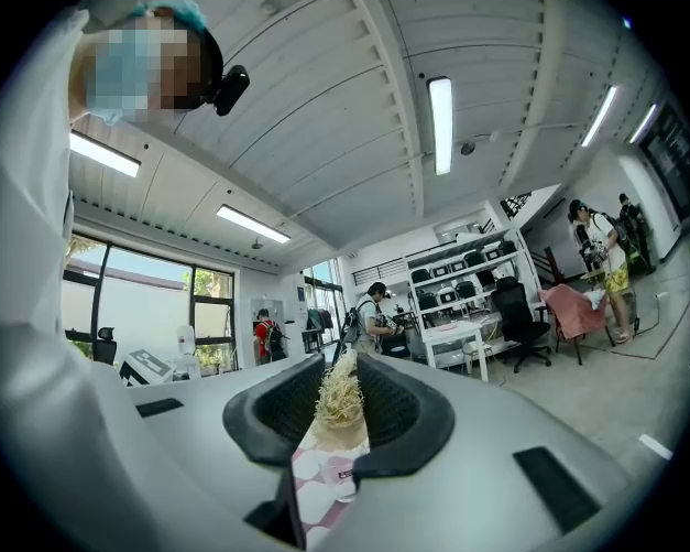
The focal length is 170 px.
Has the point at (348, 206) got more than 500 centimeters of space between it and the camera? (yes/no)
no
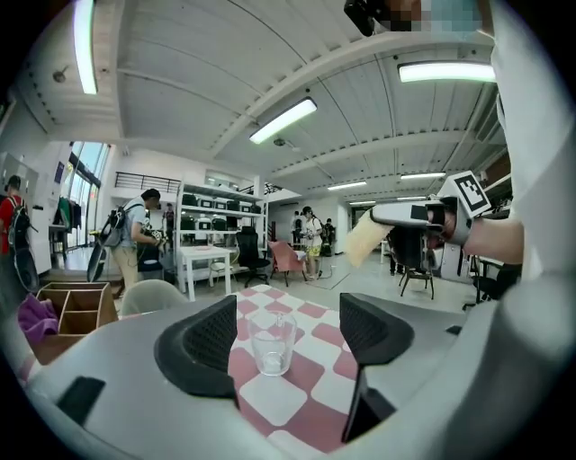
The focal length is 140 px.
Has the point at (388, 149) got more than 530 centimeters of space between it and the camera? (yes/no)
no
